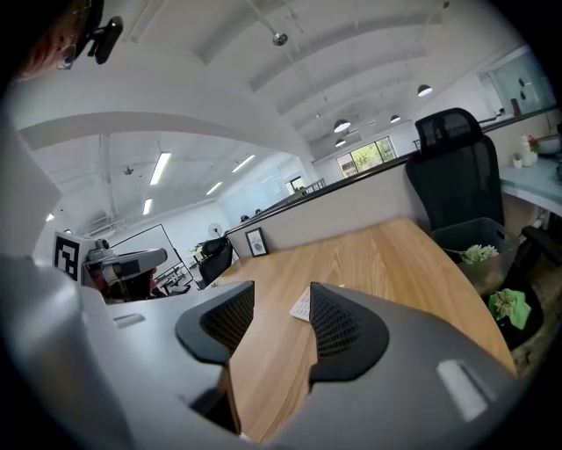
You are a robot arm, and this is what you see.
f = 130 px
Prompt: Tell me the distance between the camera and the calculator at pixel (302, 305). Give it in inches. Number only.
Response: 14.5

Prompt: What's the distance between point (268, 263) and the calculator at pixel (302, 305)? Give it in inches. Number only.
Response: 17.8

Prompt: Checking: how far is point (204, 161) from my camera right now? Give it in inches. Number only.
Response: 171.6

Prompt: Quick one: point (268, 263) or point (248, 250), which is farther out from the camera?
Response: point (248, 250)

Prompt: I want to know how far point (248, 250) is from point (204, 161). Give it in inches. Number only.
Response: 193.2

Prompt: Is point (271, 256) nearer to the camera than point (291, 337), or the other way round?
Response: point (291, 337)

